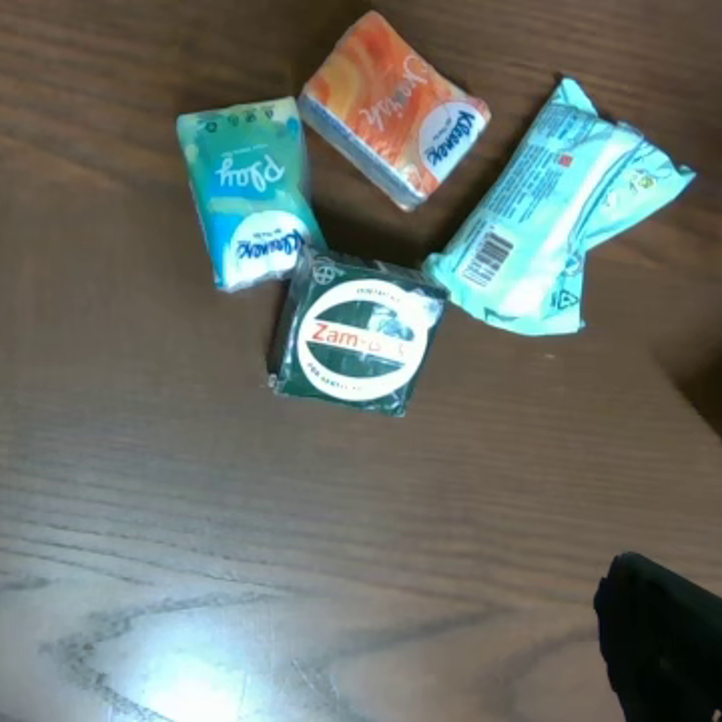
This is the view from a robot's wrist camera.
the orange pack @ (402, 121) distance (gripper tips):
24.0 centimetres
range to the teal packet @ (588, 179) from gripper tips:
26.5 centimetres
